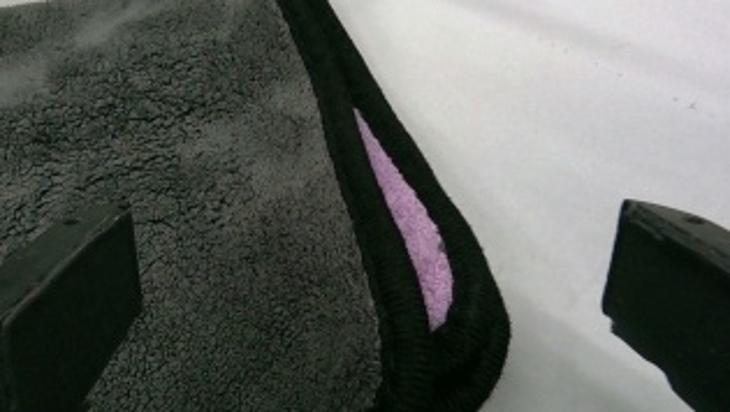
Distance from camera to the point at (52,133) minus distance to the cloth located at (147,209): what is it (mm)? 28 millimetres
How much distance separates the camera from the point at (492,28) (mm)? 186 millimetres
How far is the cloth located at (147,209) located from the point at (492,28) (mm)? 136 millimetres
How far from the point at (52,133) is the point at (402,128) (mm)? 114 millimetres
